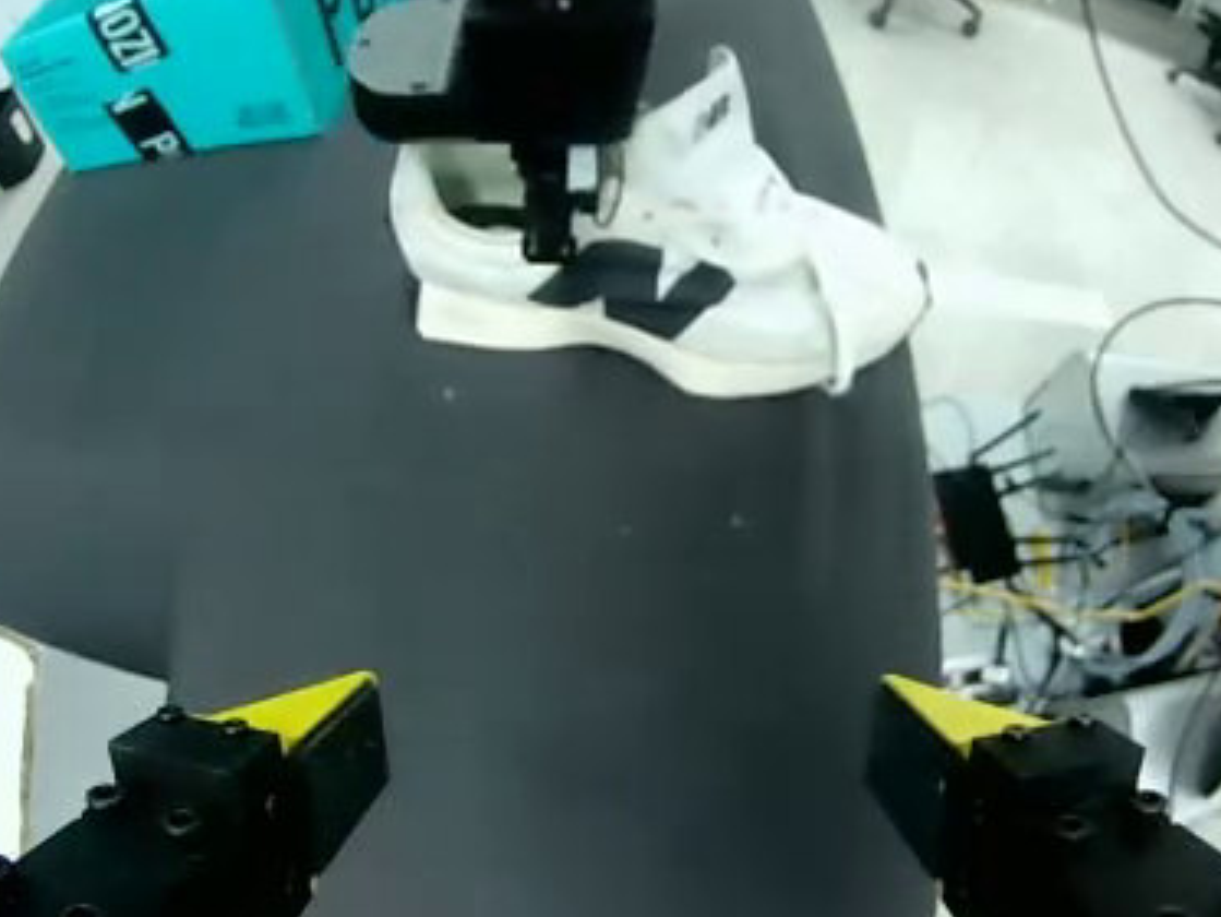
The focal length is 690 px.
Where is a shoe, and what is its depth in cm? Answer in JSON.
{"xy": [721, 276], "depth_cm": 32.7}
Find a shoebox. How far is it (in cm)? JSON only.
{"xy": [184, 44], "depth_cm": 35.3}
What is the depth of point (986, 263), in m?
1.446
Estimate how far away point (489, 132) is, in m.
0.238
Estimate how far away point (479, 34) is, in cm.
19.8
